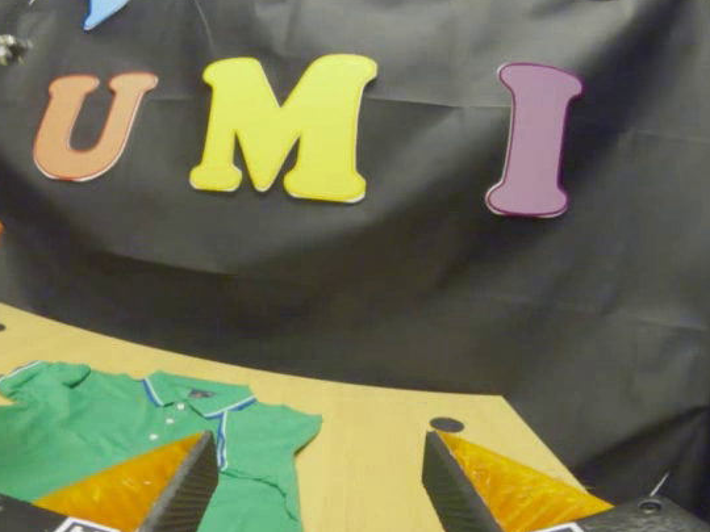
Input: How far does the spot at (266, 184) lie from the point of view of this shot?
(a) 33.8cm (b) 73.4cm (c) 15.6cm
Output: b
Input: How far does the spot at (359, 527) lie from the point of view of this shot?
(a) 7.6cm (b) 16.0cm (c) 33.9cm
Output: c
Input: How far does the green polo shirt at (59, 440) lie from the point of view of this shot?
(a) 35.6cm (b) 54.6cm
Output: a
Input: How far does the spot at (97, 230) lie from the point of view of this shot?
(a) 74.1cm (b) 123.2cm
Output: a
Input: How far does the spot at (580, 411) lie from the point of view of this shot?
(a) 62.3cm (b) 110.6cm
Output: a
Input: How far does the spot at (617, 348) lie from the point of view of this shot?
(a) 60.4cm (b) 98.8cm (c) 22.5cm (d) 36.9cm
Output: a
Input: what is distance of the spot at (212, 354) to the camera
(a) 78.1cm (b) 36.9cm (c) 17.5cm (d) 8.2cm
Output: a
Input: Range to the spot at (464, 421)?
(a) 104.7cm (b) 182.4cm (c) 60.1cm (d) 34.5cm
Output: c
